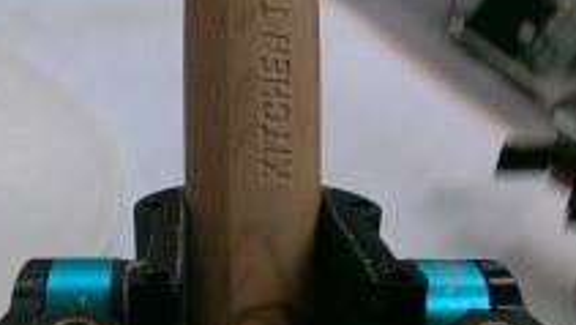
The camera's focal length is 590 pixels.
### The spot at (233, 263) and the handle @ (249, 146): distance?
Roughly 1.7 cm in a straight line.

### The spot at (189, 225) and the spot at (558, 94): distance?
Roughly 336.5 cm in a straight line.

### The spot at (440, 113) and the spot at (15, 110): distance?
Roughly 44.0 cm in a straight line.

